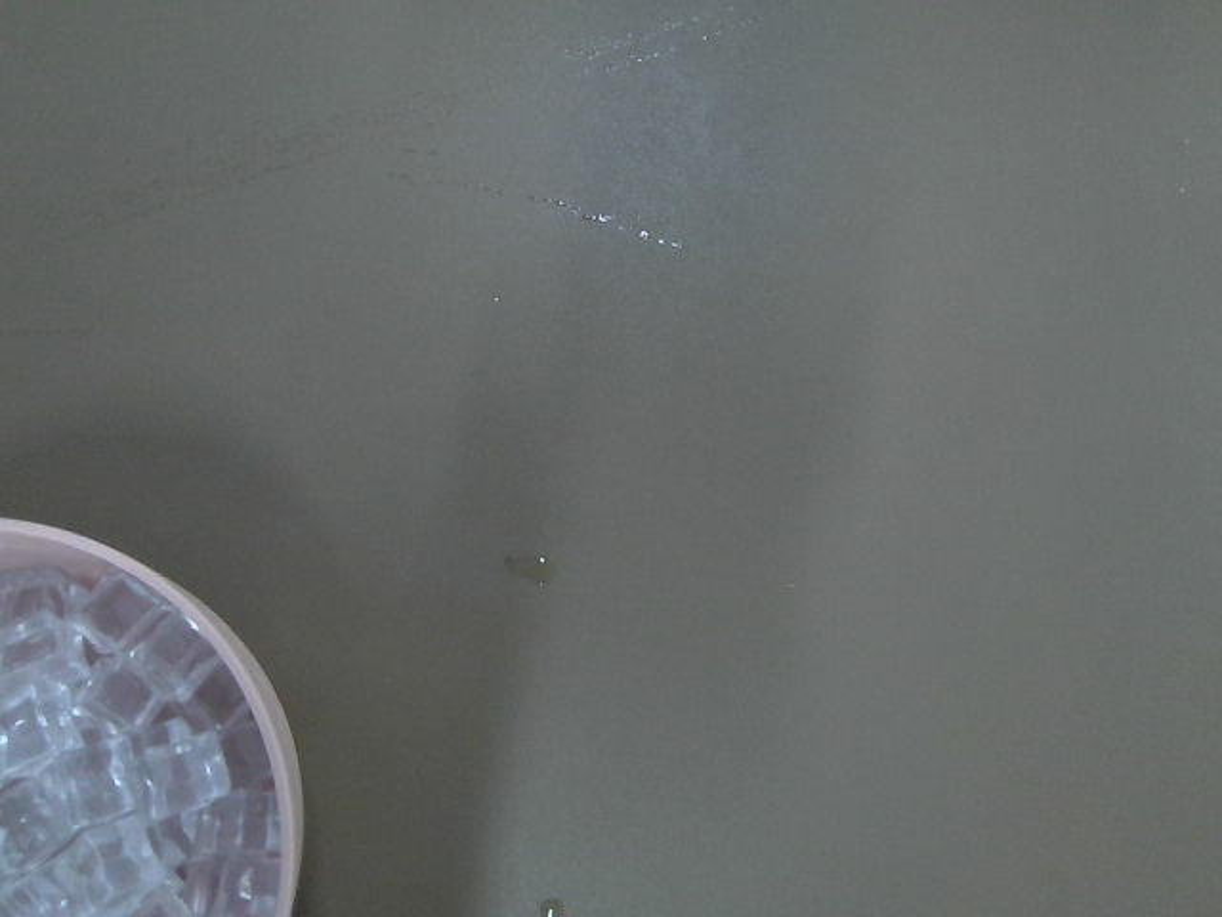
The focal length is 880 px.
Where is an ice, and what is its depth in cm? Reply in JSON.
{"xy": [184, 772], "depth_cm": 29.4}
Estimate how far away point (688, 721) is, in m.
0.360
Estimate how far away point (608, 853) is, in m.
0.351
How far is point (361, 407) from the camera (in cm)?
37.1
